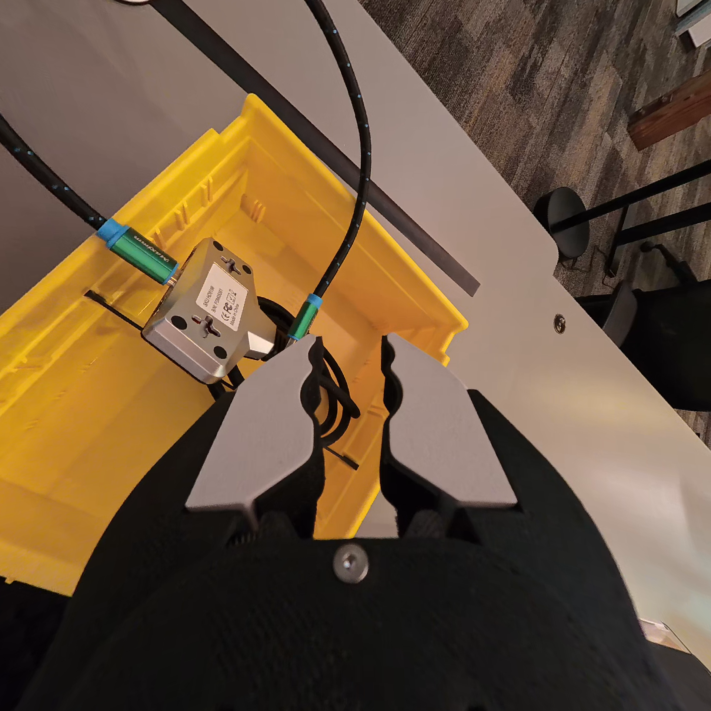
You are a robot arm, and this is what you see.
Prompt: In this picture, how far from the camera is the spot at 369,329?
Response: 32.0cm

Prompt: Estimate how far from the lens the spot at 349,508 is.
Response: 21.0cm

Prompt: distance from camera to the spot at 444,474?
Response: 6.9cm

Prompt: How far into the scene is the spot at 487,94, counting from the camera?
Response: 142.7cm

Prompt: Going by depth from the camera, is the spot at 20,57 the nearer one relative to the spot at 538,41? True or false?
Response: true

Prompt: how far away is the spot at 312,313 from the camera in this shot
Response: 19.4cm

